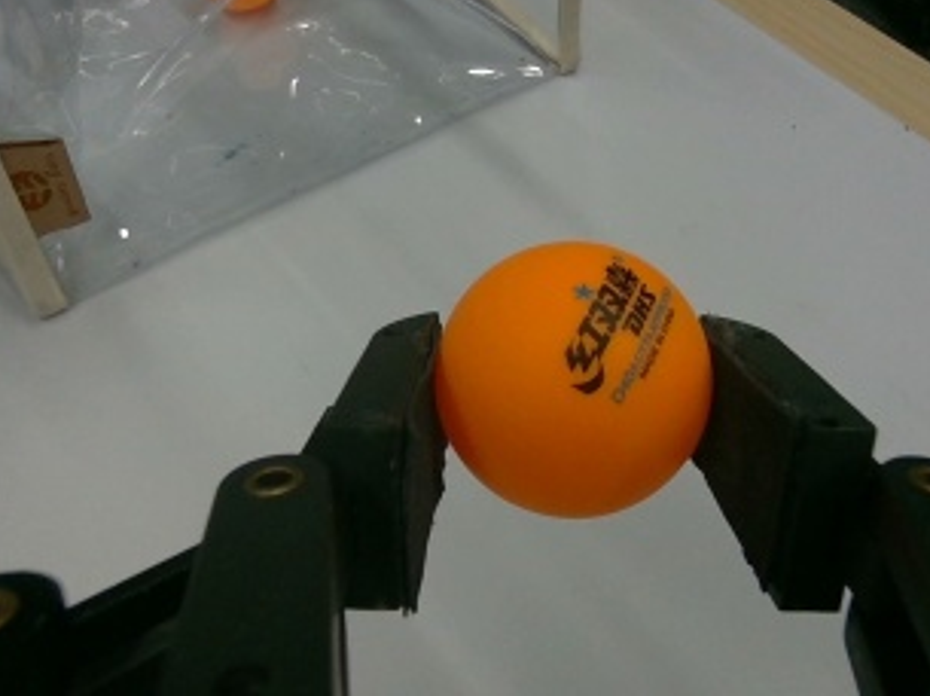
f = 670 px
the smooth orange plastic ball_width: 1.4 inches
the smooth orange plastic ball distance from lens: 3.1 inches
